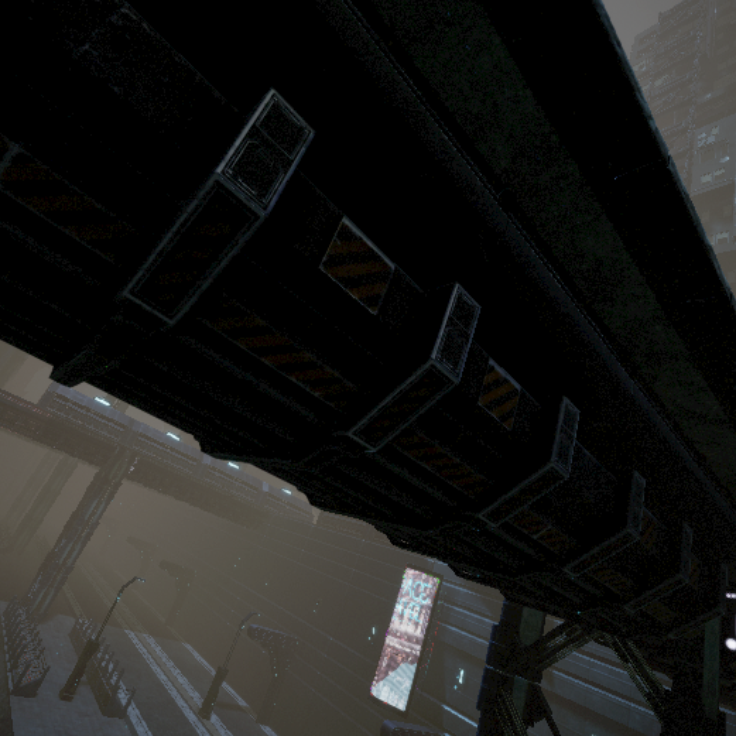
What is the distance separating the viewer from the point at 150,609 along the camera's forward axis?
144 ft

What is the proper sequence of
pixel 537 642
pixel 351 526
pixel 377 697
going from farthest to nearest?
pixel 351 526
pixel 377 697
pixel 537 642

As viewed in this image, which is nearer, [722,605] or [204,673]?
[722,605]

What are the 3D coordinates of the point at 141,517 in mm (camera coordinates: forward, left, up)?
(60906, 31173, -20625)

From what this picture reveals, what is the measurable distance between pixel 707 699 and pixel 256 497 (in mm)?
35929

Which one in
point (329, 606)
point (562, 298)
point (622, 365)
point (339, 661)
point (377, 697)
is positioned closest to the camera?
point (562, 298)

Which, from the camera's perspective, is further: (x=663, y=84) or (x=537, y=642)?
(x=663, y=84)

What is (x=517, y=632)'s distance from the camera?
25.7ft

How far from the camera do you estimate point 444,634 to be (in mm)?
22701

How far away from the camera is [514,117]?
261 centimetres

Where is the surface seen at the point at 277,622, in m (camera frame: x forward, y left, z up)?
(31.74, 6.50, -18.09)

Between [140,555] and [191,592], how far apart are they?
1257cm

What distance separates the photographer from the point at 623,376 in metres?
3.72

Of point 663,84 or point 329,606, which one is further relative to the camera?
point 663,84

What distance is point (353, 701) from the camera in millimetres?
24154

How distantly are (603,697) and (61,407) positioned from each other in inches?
1321

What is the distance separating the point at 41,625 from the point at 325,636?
18572 mm

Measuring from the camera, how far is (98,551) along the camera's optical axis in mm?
64886

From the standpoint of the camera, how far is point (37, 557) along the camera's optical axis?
4537cm

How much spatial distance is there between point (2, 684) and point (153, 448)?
1565 centimetres

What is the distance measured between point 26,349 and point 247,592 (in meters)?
37.7

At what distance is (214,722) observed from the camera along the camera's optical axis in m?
24.8

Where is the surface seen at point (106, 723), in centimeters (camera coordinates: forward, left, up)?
(2009, 1196, -1625)
